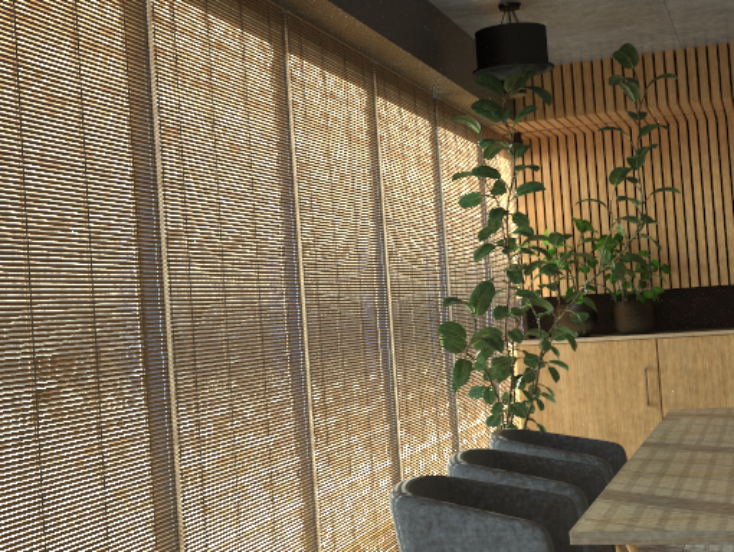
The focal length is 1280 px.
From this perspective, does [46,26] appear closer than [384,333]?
Yes

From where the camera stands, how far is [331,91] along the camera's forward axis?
6.72 meters

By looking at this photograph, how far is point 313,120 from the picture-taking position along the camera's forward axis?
640 cm

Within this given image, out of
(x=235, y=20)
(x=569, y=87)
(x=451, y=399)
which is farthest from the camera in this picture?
(x=569, y=87)

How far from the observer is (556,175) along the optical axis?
11490 millimetres

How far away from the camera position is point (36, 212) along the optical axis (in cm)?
386

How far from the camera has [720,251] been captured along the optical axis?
11072 millimetres

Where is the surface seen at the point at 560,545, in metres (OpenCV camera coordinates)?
(0.75, 1.05, 5.04)

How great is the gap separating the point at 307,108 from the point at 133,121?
191cm

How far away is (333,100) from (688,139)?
552 cm

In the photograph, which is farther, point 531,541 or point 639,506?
point 531,541

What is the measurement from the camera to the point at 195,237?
495 centimetres

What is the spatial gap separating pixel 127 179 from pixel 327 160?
87.7 inches

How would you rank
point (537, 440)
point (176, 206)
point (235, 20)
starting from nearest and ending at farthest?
point (176, 206)
point (235, 20)
point (537, 440)

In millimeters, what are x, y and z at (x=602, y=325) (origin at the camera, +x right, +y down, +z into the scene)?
(2104, 438, 11560)

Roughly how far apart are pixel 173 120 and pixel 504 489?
1.95 metres

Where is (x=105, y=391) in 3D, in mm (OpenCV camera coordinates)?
(-865, 381, 4192)

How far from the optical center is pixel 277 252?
19.0ft

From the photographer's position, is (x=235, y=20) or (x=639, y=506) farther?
(x=235, y=20)

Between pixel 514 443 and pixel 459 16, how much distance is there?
3.26 m

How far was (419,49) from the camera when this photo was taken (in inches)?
299

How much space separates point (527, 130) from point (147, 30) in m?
6.81

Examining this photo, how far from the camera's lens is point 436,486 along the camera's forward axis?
5.09m
